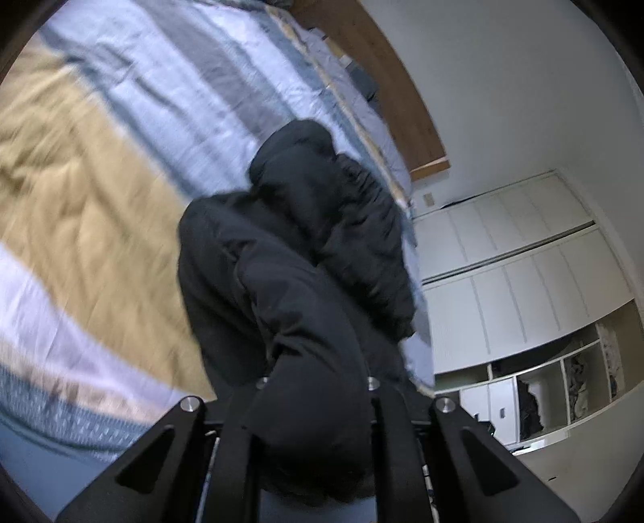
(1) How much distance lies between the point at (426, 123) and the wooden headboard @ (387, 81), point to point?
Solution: Approximately 0.49 m
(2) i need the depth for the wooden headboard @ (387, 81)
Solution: Approximately 1.41 m
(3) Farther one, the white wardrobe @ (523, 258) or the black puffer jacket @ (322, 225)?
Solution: The white wardrobe
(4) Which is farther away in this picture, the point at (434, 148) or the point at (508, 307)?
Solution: The point at (434, 148)
